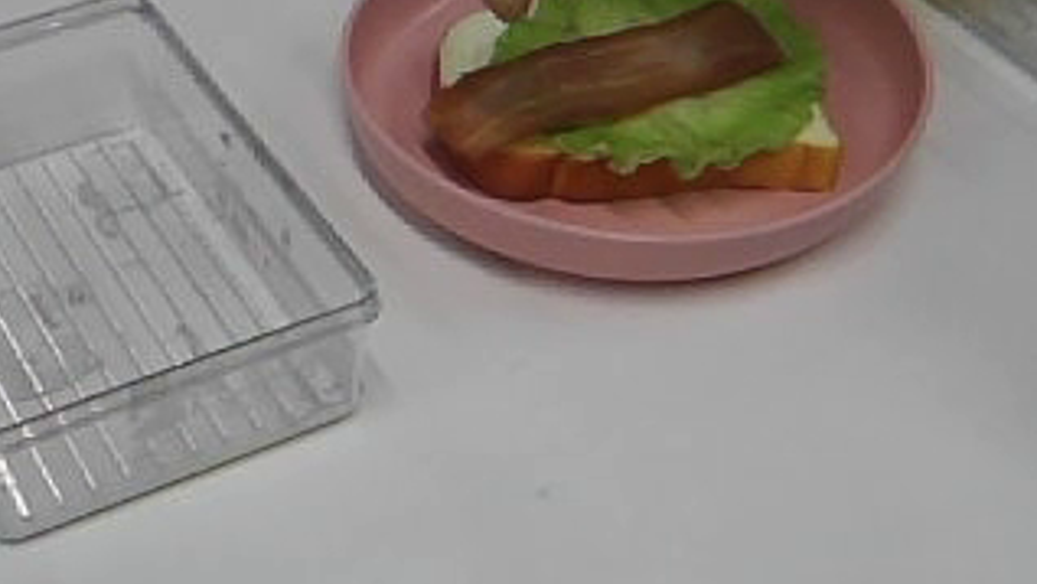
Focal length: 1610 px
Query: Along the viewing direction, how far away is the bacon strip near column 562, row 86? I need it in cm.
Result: about 55.2 centimetres
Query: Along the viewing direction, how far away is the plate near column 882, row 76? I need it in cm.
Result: about 58.2 centimetres
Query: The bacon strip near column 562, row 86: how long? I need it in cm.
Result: about 12.2 centimetres
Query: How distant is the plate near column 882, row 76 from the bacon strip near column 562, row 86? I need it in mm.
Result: about 123 millimetres
